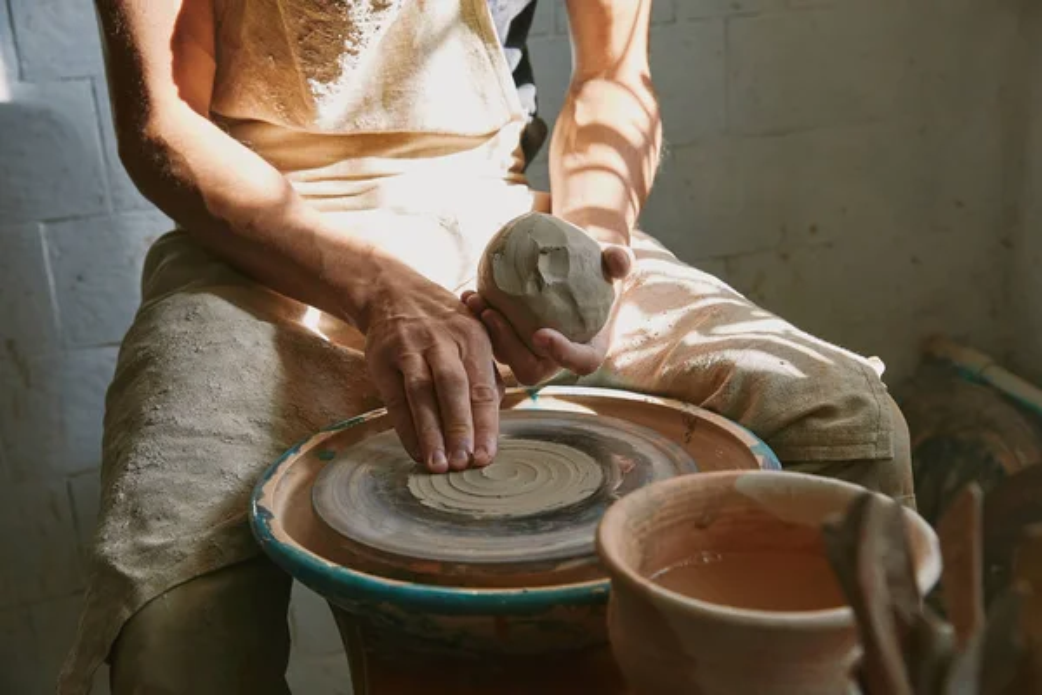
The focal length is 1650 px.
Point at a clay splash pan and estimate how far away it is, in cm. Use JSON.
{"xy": [490, 506], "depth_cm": 116.3}
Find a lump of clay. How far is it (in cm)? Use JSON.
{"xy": [546, 278], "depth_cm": 124.7}
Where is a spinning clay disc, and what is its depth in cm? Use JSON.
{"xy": [497, 494], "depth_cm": 118.1}
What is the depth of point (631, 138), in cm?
157.8
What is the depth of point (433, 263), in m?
1.441
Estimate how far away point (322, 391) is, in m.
1.333
